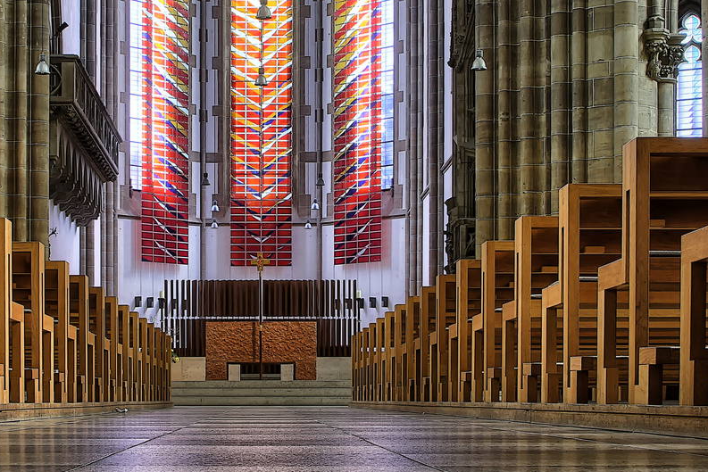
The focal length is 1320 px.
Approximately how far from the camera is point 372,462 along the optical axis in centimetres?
276

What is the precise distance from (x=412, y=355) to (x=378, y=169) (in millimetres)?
18161

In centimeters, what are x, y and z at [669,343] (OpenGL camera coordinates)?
(167, -56, -728)

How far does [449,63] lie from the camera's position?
22.1 m

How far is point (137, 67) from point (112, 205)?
4.29 m

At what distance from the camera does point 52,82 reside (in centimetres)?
1688

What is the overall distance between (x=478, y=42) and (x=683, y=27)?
1031 cm

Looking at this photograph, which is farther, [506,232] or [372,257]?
[372,257]

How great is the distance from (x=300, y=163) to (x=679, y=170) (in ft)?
86.2

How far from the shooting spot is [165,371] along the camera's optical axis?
20.1m

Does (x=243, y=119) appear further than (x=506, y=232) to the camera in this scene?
Yes

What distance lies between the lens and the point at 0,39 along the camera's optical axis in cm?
1430

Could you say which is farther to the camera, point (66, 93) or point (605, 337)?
point (66, 93)

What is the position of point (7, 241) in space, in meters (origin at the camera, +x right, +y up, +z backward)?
(-1.99, -0.03, -7.50)

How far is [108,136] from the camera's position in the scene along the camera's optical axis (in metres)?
22.9

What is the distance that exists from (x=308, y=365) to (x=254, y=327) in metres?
1.26

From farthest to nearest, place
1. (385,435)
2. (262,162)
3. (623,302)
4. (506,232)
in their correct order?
(262,162), (506,232), (623,302), (385,435)

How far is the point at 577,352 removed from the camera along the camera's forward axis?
20.0ft

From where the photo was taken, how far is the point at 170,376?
22.8 metres

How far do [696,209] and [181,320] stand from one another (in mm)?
24712

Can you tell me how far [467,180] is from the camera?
783 inches

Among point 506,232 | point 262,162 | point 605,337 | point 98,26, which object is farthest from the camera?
point 262,162

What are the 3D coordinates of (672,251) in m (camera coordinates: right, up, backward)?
(1.49, -0.07, -6.40)
